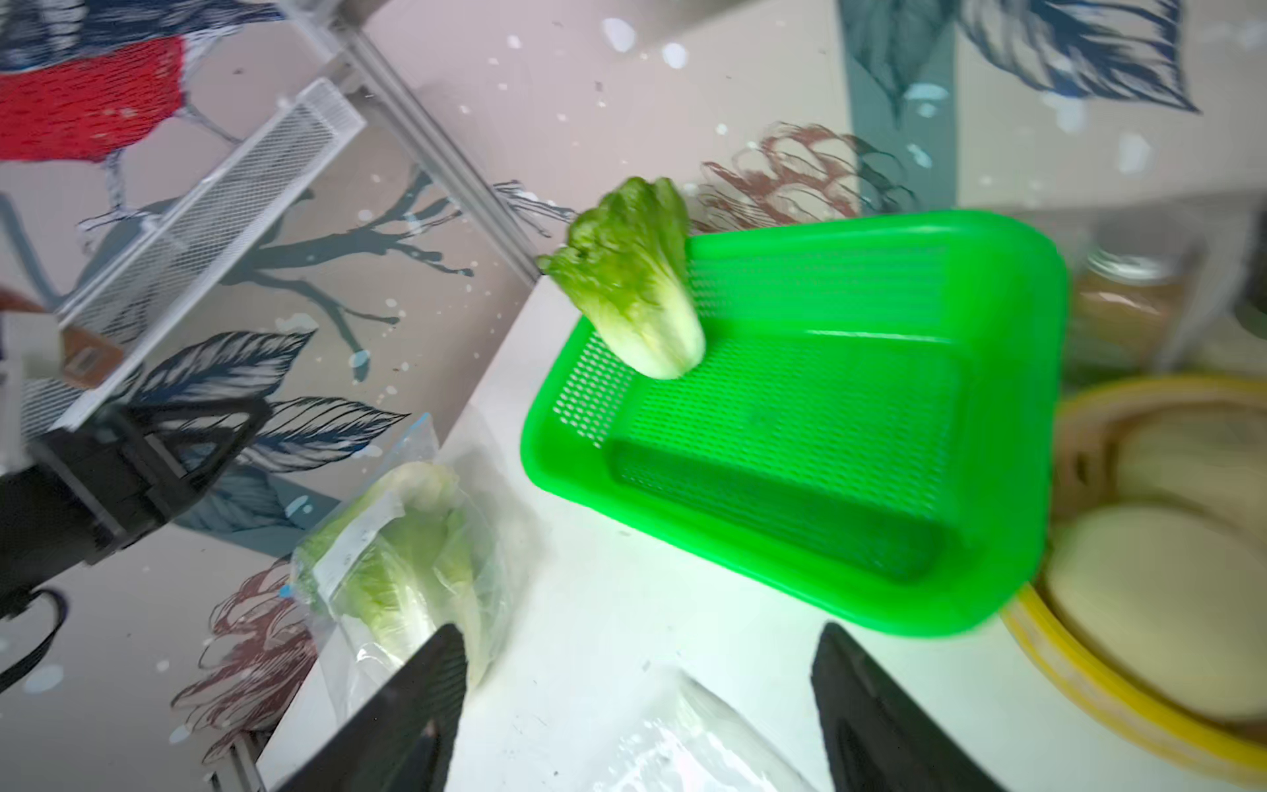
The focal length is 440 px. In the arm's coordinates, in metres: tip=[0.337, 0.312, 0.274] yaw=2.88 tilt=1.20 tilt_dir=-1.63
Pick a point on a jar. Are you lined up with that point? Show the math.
Jar: at (1132, 296)
Going straight down, the gripper lands at: (835, 738)
Error right in the image ≈ 0.211 m
Error up in the image ≈ 0.168 m
Image right, in the arm's axes = (cos(yaw), sin(yaw)) = (cos(2.88), sin(2.88)) = (-0.966, 0.259)
Image up, in the arm's axes = (-sin(yaw), cos(yaw)) = (-0.259, -0.966)
Move = error right · image right + error up · image up = 0.211 · (-0.966, 0.259) + 0.168 · (-0.259, -0.966) = (-0.247, -0.108) m
New position = tip + move = (0.337, 0.312) + (-0.247, -0.108) = (0.090, 0.204) m
Length of the move = √((-0.247)² + (-0.108)²) = 0.270 m
Lined up (within 0.02 m)? 0.270 ≥ 0.02, so no
